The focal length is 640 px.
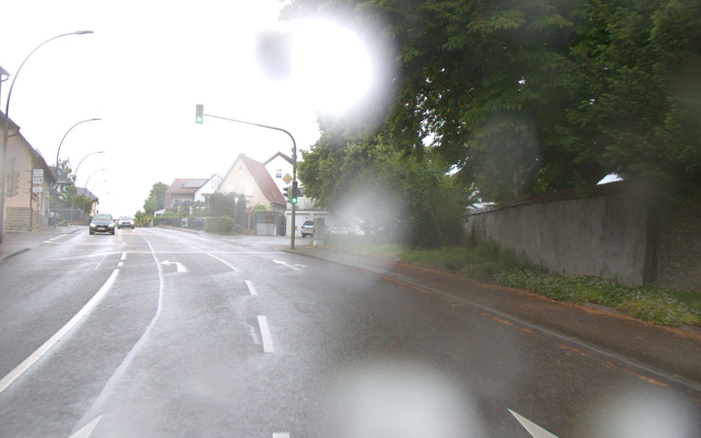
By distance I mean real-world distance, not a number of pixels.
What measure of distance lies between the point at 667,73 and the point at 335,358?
628 centimetres

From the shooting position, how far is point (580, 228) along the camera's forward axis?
606 inches

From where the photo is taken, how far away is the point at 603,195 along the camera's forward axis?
14257 millimetres

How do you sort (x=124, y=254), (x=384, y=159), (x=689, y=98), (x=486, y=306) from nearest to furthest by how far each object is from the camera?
(x=689, y=98)
(x=486, y=306)
(x=124, y=254)
(x=384, y=159)

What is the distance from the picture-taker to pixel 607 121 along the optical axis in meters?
10.5

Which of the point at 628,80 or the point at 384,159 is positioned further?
the point at 384,159

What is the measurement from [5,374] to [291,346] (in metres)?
3.07

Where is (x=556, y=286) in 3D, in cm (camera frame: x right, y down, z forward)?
(412, 128, 1279)

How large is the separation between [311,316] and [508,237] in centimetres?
1316

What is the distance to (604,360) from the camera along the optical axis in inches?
279

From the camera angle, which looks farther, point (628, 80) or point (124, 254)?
point (124, 254)

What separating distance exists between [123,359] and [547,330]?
18.1 ft

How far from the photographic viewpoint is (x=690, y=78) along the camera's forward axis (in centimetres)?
910

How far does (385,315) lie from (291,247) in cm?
2072

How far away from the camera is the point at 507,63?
1247 cm

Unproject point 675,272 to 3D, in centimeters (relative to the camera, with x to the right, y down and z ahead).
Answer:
(588, 91, 1161)

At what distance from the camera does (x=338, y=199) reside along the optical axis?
117 ft

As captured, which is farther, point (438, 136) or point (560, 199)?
point (438, 136)

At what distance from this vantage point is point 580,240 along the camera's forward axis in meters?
15.5

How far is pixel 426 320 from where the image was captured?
9959 millimetres

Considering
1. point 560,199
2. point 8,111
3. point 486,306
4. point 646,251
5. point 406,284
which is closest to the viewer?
point 486,306

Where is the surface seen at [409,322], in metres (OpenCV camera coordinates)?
(0.90, 1.51, 9.75)

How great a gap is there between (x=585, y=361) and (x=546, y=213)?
11.2 metres
